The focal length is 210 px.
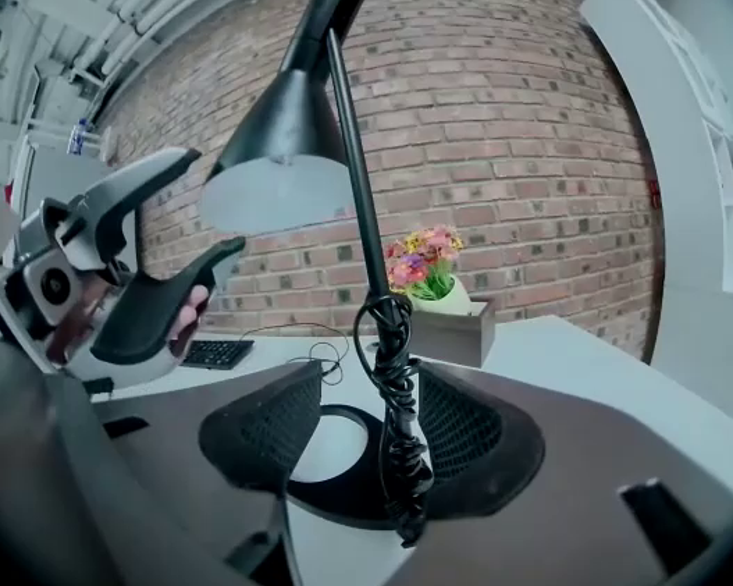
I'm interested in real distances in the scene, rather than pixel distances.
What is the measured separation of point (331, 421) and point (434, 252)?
0.30 m

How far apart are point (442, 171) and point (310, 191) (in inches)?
17.50

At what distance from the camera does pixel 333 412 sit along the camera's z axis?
284mm

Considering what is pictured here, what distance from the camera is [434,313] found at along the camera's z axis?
373 millimetres

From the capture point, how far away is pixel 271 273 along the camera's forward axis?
23.23 inches

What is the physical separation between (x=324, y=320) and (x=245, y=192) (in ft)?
1.58

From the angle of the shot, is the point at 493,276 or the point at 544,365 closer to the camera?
the point at 544,365

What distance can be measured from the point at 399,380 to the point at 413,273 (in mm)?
203

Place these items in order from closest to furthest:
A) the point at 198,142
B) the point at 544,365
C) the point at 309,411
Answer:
1. the point at 309,411
2. the point at 544,365
3. the point at 198,142

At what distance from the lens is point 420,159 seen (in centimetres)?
46.2

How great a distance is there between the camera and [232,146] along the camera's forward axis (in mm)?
111

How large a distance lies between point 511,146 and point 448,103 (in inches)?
8.23

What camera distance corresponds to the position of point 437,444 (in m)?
0.10

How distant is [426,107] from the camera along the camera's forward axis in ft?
1.40

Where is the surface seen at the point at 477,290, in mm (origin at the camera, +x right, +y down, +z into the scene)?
(289, -2, 511)

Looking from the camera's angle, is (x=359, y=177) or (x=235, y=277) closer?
(x=359, y=177)

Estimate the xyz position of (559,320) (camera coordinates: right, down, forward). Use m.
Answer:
(0.473, 0.083, 0.412)

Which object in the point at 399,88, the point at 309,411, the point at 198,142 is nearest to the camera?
the point at 309,411

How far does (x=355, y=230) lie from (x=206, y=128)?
0.71m

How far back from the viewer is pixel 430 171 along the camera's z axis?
18.36 inches

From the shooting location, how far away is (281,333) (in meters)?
0.62

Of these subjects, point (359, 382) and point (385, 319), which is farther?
point (359, 382)

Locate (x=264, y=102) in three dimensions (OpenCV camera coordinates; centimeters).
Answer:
(-7.9, -14.1, 11.1)
